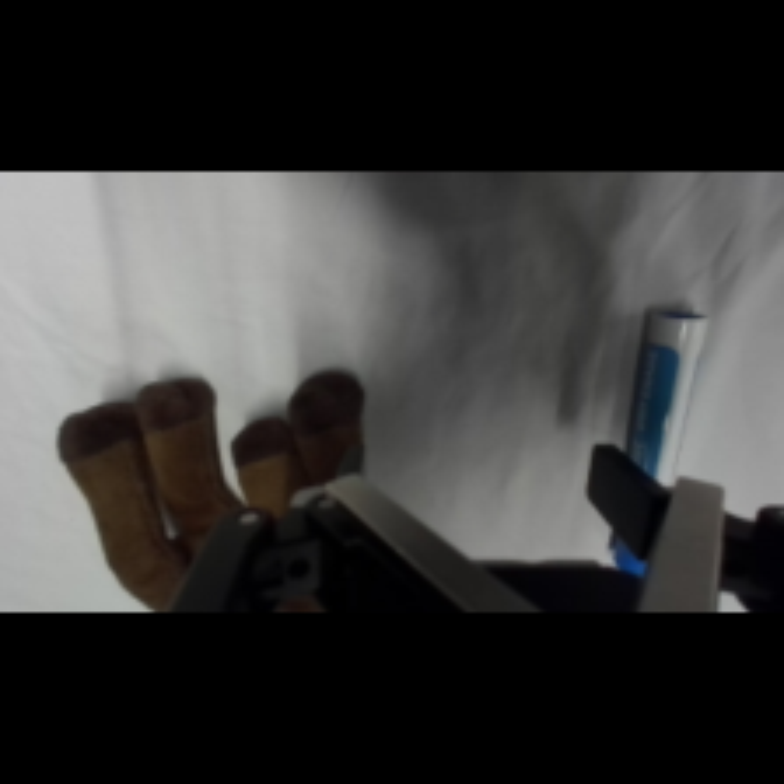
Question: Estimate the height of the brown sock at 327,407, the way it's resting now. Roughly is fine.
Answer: 2 cm

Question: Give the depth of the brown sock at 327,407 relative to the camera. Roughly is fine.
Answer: 18 cm

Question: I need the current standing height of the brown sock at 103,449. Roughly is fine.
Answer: 4 cm

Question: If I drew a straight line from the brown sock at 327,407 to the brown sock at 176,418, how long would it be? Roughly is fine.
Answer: 6 cm

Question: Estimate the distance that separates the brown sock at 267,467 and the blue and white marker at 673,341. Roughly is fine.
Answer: 17 cm

